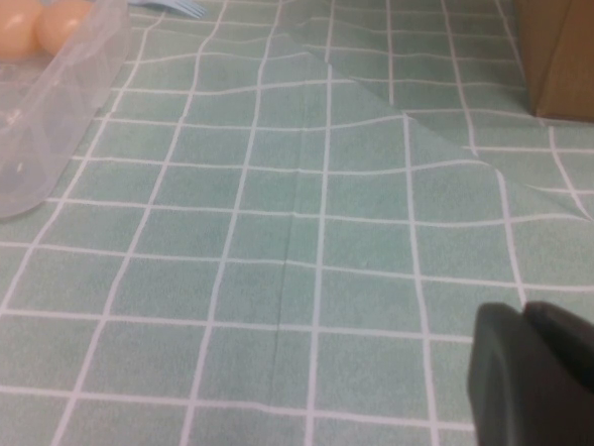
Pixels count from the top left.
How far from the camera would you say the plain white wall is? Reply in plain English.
This photo doesn't show any plain white wall.
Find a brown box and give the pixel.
(569, 42)
